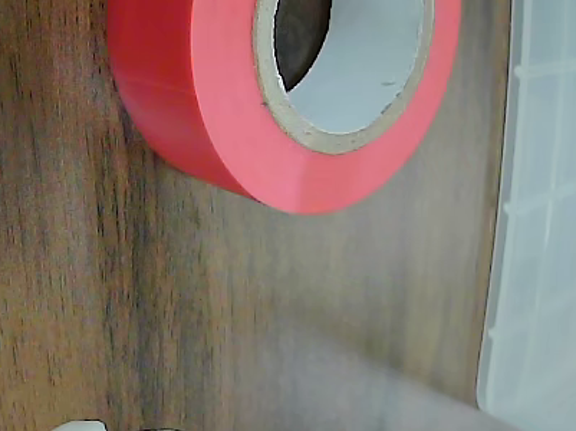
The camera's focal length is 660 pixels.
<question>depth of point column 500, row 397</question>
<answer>27.9 centimeters.</answer>
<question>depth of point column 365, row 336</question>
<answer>21.3 centimeters.</answer>
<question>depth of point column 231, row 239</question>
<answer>17.1 centimeters.</answer>
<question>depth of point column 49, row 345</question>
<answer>14.8 centimeters.</answer>
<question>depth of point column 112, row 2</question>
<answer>12.9 centimeters.</answer>
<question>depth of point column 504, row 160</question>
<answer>23.9 centimeters.</answer>
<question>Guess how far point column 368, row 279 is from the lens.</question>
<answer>20.7 centimeters.</answer>
